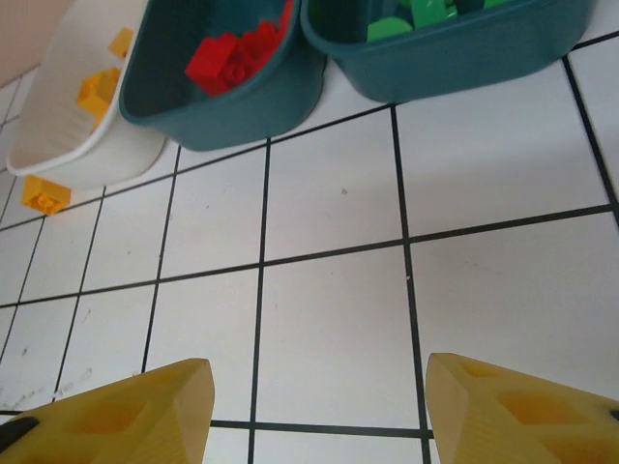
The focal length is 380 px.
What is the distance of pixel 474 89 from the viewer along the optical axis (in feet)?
0.77

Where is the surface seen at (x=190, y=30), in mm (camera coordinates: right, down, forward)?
(-116, -201, 370)

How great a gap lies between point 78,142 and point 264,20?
250mm

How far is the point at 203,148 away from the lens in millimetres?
316

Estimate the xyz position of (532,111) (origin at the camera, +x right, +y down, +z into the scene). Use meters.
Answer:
(0.126, -0.070, 0.213)

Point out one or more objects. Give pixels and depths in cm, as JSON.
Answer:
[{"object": "end teal bin", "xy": [455, 58], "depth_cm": 20.1}]

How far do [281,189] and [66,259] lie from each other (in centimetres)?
24.9

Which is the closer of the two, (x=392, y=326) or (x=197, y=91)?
(x=392, y=326)

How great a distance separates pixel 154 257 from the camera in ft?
1.04

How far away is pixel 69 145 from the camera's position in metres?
0.42

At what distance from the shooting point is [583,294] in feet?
0.57

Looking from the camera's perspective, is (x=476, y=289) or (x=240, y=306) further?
(x=240, y=306)

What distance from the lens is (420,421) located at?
18.5 cm

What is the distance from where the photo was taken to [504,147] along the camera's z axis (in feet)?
0.70

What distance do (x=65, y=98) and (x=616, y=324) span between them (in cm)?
52.1

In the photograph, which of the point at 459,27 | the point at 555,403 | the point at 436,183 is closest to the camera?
the point at 555,403

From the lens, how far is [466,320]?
192 millimetres

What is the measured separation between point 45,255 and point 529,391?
0.46 metres
